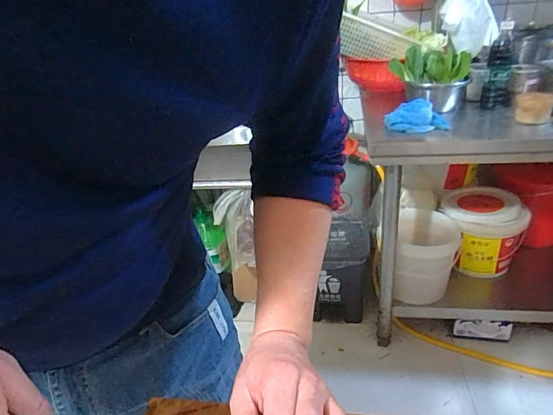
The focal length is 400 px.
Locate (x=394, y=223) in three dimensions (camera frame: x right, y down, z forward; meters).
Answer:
(0.351, 0.050, 1.217)

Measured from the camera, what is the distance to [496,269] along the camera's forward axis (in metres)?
1.476

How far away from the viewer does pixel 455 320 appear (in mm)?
1480

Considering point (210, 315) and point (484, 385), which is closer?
point (210, 315)

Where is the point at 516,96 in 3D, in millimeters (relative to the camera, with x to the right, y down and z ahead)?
(636, -294, 1100)

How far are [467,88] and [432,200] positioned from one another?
0.405 metres

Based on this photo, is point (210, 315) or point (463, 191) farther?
point (463, 191)

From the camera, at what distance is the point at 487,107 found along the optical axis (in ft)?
3.972

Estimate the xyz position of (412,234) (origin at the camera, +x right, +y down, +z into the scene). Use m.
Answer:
(0.493, 0.099, 1.476)

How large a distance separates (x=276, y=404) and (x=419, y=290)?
45.15 inches

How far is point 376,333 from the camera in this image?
151.5cm

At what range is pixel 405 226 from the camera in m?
1.497

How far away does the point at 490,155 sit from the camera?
1094 millimetres

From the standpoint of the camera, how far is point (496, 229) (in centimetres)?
139.2

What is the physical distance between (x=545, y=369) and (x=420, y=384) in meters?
0.412

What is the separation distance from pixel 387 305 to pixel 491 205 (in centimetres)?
50.3

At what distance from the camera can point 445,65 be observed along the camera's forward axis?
119.8 cm

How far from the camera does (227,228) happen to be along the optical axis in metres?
1.487

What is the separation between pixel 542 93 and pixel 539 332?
92.1cm

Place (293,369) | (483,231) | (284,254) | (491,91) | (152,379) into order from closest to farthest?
(293,369)
(284,254)
(152,379)
(491,91)
(483,231)

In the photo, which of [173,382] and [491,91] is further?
[491,91]

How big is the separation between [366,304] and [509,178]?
0.725 meters

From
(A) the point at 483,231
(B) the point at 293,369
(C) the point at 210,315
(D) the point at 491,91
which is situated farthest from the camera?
(A) the point at 483,231
